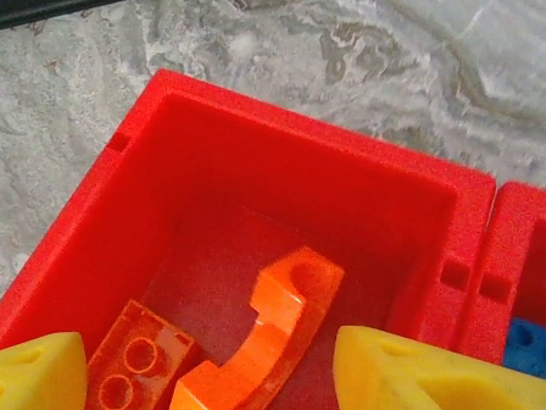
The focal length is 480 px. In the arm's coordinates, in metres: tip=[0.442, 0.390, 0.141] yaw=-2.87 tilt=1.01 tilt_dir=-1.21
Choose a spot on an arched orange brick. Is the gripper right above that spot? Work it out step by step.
Arched orange brick: pixel (260, 350)
Going straight down, the gripper lands at: (243, 404)
Error right in the picture: about 0.006 m
Error up in the picture: about 0.019 m
Picture right, in the arm's axes = (cos(yaw), sin(yaw)) = (cos(-2.87), sin(-2.87)) = (-0.963, -0.268)
Picture up, in the arm's axes = (-sin(yaw), cos(yaw)) = (0.268, -0.963)
Move = error right * picture right + error up * picture up = 0.006 * (-0.963, -0.268) + 0.019 * (0.268, -0.963) = (-0.001, -0.020) m
Target = tip + move = (0.442, 0.390) + (-0.001, -0.020) = (0.441, 0.370) m
Distance to move = sqrt((-0.001)^2 + (-0.020)^2) = 0.02002 m
Lined up (within 0.02 m)? 0.02002 >= 0.02, so no
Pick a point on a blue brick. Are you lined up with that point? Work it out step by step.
Blue brick: pixel (544, 350)
Going straight down, the gripper lands at: (243, 404)
Error right in the picture: about 0.105 m
Error up in the picture: about 0.014 m
Picture right, in the arm's axes = (cos(yaw), sin(yaw)) = (cos(-2.87), sin(-2.87)) = (-0.963, -0.268)
Picture up, in the arm's axes = (-sin(yaw), cos(yaw)) = (0.268, -0.963)
Move = error right * picture right + error up * picture up = 0.105 * (-0.963, -0.268) + 0.014 * (0.268, -0.963) = (-0.097, -0.042) m
Target = tip + move = (0.442, 0.390) + (-0.097, -0.042) = (0.345, 0.348) m
Distance to move = sqrt((-0.097)^2 + (-0.042)^2) = 0.106 m
Lined up (within 0.02 m)? 0.106 >= 0.02, so no
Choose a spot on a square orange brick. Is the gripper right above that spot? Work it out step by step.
Square orange brick: pixel (133, 369)
Going straight down, the gripper lands at: (243, 404)
Error right in the picture: about -0.041 m
Error up in the picture: about 0.013 m
Picture right, in the arm's axes = (cos(yaw), sin(yaw)) = (cos(-2.87), sin(-2.87)) = (-0.963, -0.268)
Picture up, in the arm's axes = (-sin(yaw), cos(yaw)) = (0.268, -0.963)
Move = error right * picture right + error up * picture up = -0.041 * (-0.963, -0.268) + 0.013 * (0.268, -0.963) = (0.043, -0.002) m
Target = tip + move = (0.442, 0.390) + (0.043, -0.002) = (0.485, 0.388) m
Distance to move = sqrt(0.043^2 + (-0.002)^2) = 0.043 m
Lined up (within 0.02 m)? 0.043 >= 0.02, so no
